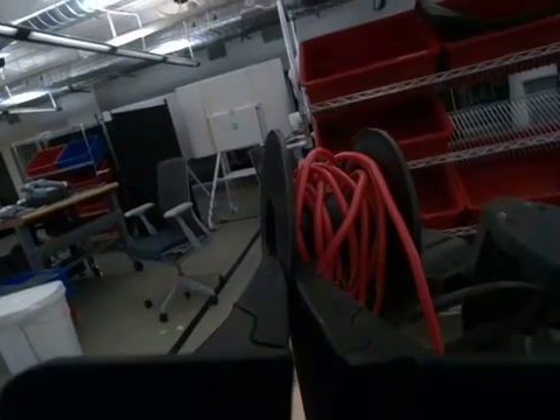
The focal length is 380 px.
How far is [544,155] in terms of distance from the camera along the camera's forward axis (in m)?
1.707

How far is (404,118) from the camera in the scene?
1742 millimetres

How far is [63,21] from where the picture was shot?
4.061 m

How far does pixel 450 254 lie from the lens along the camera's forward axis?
33.3cm

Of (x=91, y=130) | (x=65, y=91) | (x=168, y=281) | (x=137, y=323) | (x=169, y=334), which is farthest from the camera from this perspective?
(x=65, y=91)

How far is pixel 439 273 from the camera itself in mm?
310

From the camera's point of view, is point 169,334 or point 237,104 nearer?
point 169,334

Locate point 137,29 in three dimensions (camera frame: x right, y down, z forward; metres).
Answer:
(-1.873, -2.356, 4.822)

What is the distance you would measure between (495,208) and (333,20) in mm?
4924

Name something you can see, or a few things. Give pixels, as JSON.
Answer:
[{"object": "red coil", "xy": [351, 210]}]

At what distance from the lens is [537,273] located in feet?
0.758

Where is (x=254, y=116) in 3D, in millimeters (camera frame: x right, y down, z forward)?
(-333, -1212, 4880)

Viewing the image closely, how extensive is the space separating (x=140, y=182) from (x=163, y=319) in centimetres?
201.7

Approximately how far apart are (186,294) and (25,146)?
11.824 ft

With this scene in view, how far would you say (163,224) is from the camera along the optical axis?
3.204 metres

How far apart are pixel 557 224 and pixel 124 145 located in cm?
463.0

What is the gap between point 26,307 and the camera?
197.5 centimetres

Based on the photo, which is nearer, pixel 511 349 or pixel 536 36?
pixel 511 349
